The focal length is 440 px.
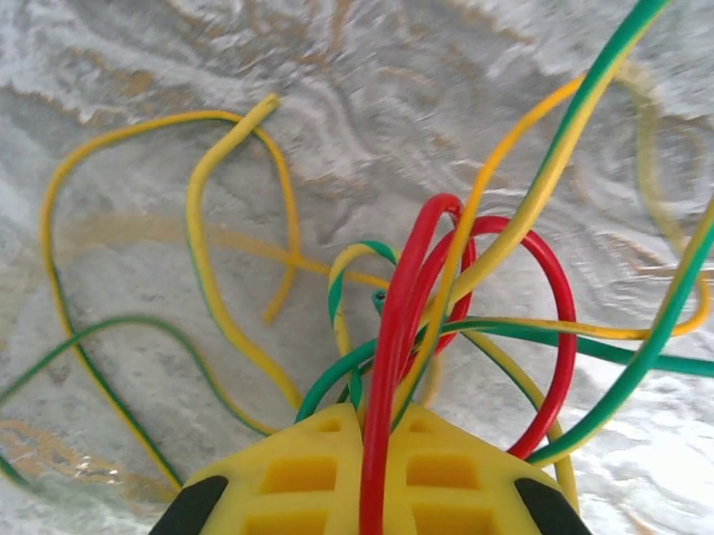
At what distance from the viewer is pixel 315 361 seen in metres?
0.103

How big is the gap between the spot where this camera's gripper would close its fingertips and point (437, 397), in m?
0.025

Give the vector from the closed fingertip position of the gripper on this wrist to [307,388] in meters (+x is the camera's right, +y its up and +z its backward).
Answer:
(-0.014, 0.007, -0.010)

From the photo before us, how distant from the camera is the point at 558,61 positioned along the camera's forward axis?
11.1cm

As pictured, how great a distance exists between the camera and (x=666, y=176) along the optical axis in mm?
120

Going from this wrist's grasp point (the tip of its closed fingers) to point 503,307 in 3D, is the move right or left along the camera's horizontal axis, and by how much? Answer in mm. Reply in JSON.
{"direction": "right", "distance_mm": 35}

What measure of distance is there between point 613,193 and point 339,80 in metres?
0.078

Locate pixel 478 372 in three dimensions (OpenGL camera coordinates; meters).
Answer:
(0.030, -0.027, -0.112)

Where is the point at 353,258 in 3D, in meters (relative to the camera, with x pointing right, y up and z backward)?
(-0.002, 0.002, -0.103)

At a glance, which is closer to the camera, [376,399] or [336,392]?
[376,399]

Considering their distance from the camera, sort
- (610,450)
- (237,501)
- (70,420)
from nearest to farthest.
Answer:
(237,501)
(70,420)
(610,450)

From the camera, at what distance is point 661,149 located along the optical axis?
0.389 feet

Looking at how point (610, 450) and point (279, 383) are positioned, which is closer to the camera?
point (279, 383)

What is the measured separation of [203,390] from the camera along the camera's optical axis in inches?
3.87

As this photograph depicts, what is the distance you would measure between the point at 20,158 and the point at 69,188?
0.035 feet

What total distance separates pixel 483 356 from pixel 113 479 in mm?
91

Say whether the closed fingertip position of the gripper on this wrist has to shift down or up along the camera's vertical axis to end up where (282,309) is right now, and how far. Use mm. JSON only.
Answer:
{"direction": "up", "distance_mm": 26}

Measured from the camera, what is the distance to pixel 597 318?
0.387ft

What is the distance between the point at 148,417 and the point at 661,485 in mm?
141

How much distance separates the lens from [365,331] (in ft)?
0.344

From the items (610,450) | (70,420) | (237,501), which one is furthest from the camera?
(610,450)

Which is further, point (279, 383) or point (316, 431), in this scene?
point (279, 383)

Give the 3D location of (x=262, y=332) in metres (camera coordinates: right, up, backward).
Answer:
(-0.023, -0.015, -0.100)

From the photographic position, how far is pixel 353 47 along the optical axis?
10.0 cm

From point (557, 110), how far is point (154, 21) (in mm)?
97

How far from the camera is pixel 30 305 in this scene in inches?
3.55

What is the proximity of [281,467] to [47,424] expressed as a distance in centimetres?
5.8
